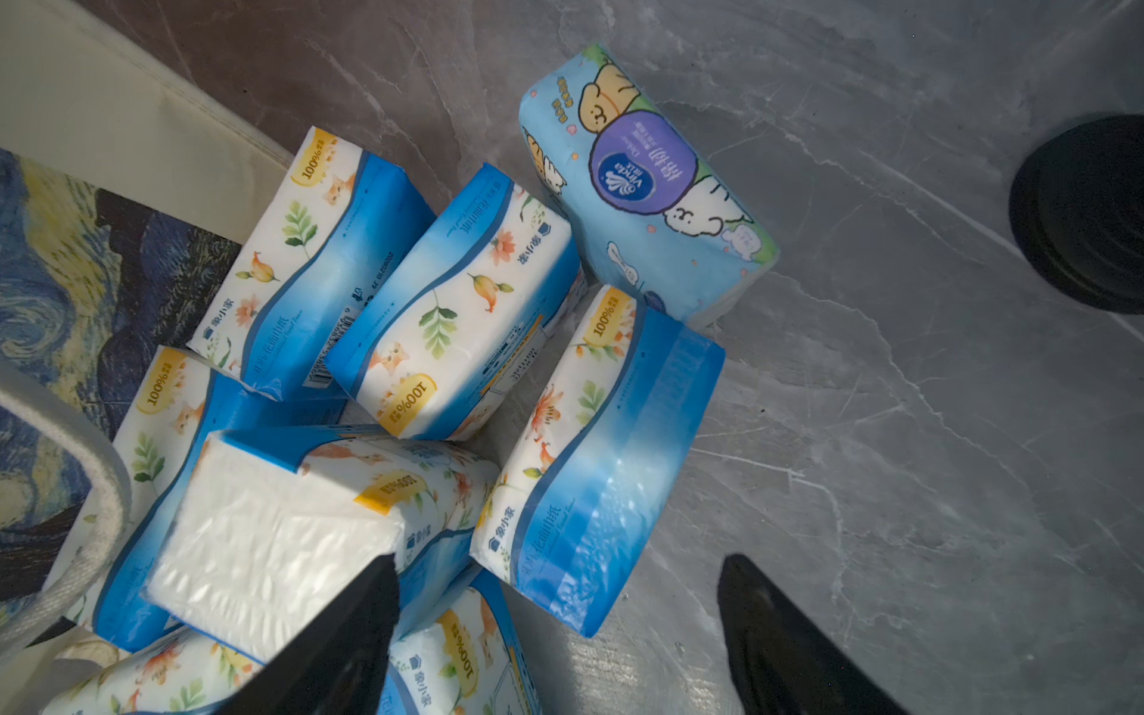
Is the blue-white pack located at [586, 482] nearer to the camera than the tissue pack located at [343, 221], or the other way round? The blue-white pack
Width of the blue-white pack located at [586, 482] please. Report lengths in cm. 7 cm
